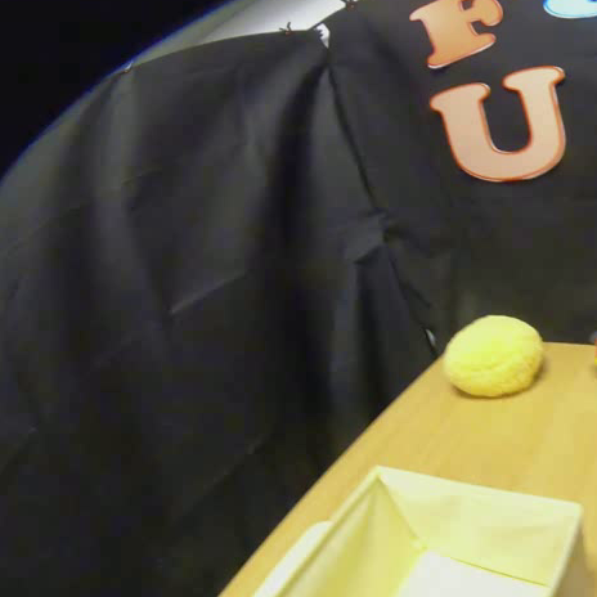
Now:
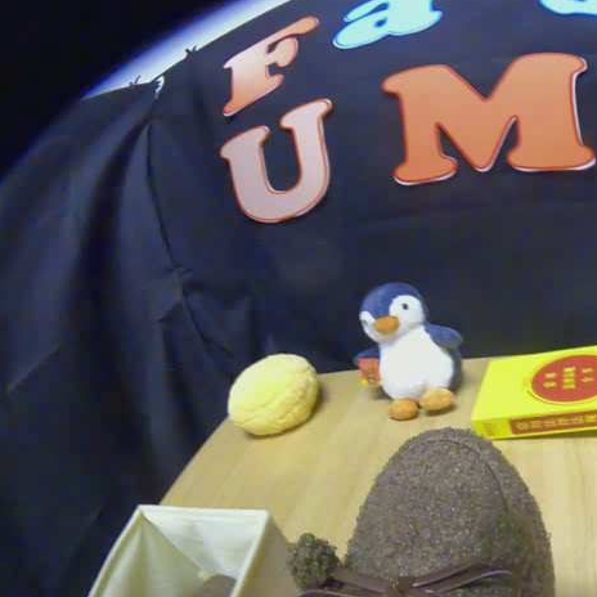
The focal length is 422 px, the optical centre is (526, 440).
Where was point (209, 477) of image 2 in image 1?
[411, 431]
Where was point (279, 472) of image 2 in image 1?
[498, 439]
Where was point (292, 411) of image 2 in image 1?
[518, 377]
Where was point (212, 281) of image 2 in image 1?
[417, 230]
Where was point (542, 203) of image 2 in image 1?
out of view
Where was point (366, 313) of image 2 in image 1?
out of view
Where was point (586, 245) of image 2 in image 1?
out of view
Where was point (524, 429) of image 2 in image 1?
out of view
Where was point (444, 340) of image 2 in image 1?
out of view
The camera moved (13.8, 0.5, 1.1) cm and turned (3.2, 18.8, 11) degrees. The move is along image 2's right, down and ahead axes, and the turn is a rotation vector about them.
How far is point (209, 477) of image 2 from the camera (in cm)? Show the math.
Match in image 1: (411, 431)
Lens distortion: too large to triangulate
Depth ~ 55.5 cm
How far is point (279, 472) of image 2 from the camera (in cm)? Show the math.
Match in image 1: (498, 439)
Lens distortion: too large to triangulate
Depth ~ 55.6 cm
